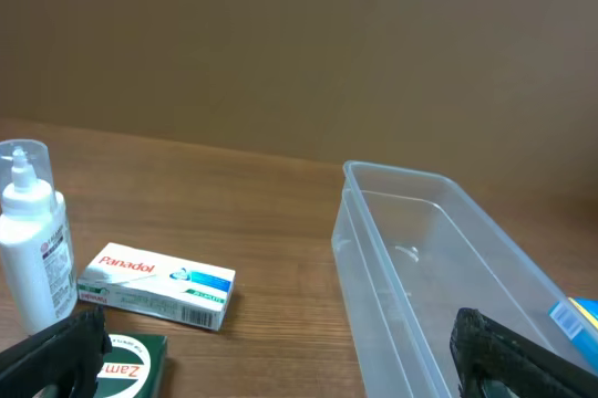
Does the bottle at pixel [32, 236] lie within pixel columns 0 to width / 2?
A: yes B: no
A: yes
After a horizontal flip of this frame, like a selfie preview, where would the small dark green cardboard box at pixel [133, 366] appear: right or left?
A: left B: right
B: right
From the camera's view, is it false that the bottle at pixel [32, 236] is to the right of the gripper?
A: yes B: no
A: yes
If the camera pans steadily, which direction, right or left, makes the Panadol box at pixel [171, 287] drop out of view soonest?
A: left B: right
B: right
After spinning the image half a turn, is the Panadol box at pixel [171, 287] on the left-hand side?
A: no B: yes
A: no
